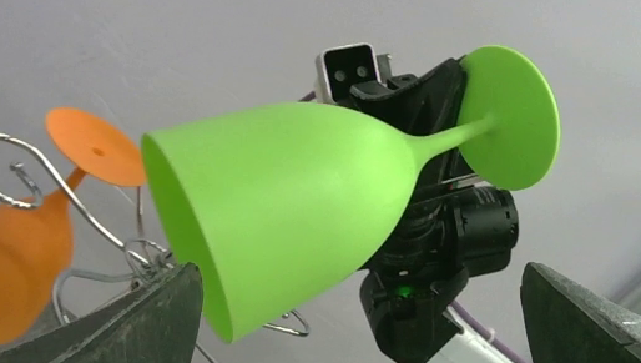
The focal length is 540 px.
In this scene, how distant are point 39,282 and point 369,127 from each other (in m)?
0.298

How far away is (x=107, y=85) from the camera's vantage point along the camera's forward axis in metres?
0.773

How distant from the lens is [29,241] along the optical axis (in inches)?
15.26

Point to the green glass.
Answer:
[296,201]

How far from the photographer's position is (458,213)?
40.7 cm

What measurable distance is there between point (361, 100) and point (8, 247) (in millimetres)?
259

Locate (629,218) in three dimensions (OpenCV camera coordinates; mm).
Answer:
(463, 56, 764)

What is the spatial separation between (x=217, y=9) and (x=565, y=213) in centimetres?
57.2

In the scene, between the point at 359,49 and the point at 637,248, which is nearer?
the point at 359,49

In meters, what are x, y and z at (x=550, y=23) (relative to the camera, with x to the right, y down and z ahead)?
(0.317, -0.218, 0.725)

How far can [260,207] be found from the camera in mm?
182

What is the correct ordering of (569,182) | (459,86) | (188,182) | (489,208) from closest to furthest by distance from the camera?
1. (188,182)
2. (459,86)
3. (489,208)
4. (569,182)

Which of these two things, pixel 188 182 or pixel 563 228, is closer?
pixel 188 182

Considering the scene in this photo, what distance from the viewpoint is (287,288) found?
0.193m

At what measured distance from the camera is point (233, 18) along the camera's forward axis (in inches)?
29.56

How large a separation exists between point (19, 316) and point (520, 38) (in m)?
0.662

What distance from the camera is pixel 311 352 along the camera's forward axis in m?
0.833

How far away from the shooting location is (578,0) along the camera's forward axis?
2.353 ft
